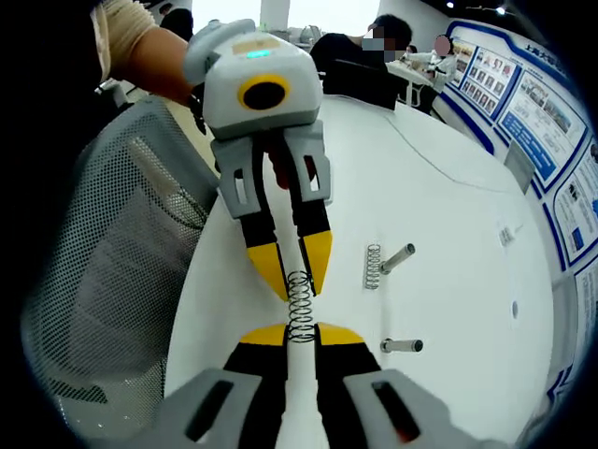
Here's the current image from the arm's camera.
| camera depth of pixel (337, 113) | 0.397 m |
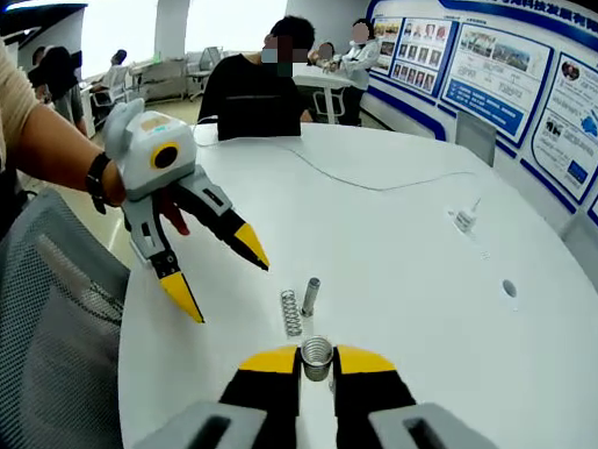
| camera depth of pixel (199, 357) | 0.206 m |
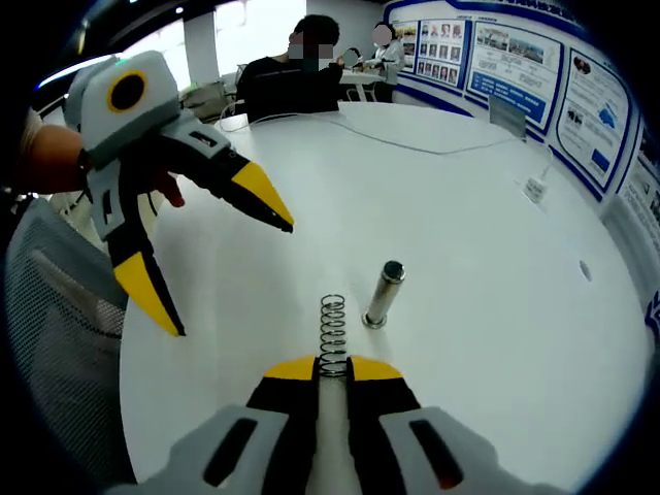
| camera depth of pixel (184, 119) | 0.107 m |
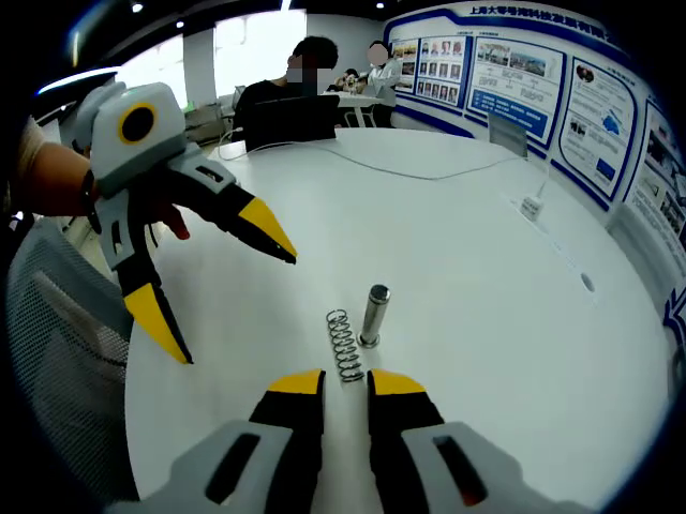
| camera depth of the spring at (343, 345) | 0.153 m |
